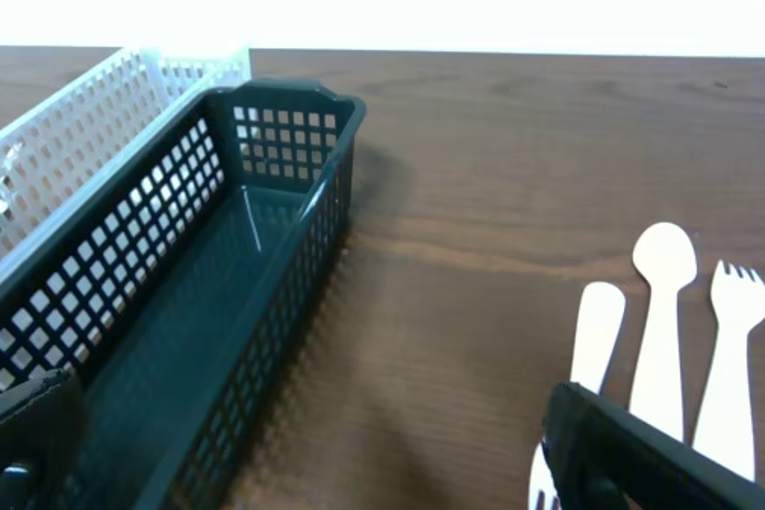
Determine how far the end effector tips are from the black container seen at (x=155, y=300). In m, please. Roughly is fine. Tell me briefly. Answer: 0.25 metres, roughly.
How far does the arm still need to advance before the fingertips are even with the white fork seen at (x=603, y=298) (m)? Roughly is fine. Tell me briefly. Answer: 0.18 metres more.
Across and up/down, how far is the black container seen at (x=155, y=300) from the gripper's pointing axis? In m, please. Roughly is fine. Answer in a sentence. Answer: It's 0.10 metres to the left and 0.10 metres down in the gripper's frame.
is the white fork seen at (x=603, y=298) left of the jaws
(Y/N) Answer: N
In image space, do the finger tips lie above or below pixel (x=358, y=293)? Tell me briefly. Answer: The finger tips appear below pixel (x=358, y=293) in the frame.
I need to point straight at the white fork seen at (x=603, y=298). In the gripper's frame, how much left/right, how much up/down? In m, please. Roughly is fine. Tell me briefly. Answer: Go 0.17 metres to the right and 0.08 metres down.
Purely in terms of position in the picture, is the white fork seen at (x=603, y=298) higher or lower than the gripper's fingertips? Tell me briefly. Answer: The white fork seen at (x=603, y=298) is higher in the picture.
